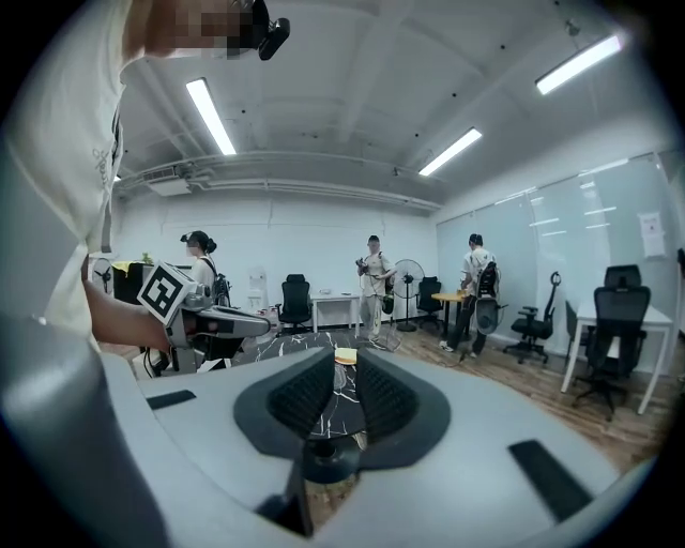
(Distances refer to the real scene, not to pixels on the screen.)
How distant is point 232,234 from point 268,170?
1517 millimetres

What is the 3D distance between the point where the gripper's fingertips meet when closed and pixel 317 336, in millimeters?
983

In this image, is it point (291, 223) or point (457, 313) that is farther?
point (291, 223)

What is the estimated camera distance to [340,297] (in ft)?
8.765

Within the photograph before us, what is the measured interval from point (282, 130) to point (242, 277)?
9.108 feet

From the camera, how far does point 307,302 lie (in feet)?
9.423

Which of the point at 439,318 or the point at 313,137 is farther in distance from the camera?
the point at 439,318

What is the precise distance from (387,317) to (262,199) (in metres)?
3.606

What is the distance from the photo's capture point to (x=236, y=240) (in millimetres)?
2731

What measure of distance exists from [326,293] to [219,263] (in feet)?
7.034

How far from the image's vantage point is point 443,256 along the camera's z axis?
3.315 metres

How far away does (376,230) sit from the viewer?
3350 millimetres

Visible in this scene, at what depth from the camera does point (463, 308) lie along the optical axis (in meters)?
1.811

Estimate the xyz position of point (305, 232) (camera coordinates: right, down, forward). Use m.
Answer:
(-0.773, -0.779, 3.047)

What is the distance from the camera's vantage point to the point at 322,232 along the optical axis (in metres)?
3.118

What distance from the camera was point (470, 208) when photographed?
2547mm

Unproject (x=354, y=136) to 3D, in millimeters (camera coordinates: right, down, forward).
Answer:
(174, -2532, 2479)

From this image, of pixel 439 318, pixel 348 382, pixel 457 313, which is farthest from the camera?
pixel 439 318

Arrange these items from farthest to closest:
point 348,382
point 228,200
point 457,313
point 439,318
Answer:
1. point 439,318
2. point 228,200
3. point 457,313
4. point 348,382

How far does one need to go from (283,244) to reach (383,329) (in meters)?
2.545

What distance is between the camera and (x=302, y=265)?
9.878 feet

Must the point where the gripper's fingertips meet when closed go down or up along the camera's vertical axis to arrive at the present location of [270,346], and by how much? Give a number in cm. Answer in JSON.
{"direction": "down", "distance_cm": 36.7}

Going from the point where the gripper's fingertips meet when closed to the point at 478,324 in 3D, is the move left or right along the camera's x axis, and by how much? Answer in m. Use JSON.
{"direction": "right", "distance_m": 1.601}

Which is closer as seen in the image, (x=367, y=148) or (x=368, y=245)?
(x=368, y=245)

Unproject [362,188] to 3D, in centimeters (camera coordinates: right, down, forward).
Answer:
(30.3, -151.1, 271.3)

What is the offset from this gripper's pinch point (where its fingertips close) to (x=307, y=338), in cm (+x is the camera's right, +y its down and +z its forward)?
(-23.0, 36.3, 85.9)

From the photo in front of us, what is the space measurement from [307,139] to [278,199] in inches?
50.90
